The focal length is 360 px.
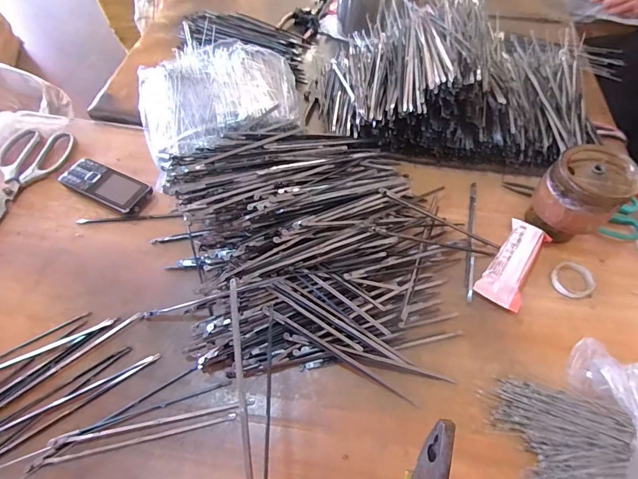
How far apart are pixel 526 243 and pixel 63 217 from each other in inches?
23.60

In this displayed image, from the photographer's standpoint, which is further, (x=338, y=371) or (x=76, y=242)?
(x=76, y=242)

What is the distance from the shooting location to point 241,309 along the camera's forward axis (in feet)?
1.254

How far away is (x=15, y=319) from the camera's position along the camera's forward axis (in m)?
0.418

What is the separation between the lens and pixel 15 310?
0.420m

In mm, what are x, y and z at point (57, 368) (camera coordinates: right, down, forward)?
(-273, 135, 382)

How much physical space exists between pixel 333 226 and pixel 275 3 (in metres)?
0.624

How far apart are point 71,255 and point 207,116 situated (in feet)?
0.817

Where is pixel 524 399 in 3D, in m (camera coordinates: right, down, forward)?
(0.209, 0.163, 0.364)

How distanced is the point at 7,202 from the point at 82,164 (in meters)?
0.101

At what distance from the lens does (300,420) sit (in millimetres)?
366

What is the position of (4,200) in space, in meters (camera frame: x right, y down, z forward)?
(-0.413, -0.051, 0.480)

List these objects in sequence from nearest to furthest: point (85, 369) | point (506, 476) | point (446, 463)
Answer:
point (446, 463) < point (506, 476) < point (85, 369)

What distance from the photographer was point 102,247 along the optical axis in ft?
1.513

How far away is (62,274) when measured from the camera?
44.4 cm

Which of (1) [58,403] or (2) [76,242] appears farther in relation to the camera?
(2) [76,242]

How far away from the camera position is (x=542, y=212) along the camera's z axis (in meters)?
0.448

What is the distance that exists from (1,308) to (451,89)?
596 mm

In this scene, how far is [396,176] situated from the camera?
0.466 m

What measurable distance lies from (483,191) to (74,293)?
1.830 feet

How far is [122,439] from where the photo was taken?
1.154ft

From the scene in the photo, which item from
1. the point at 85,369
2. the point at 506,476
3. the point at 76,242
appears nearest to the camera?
the point at 506,476

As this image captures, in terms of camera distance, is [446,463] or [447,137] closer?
[446,463]
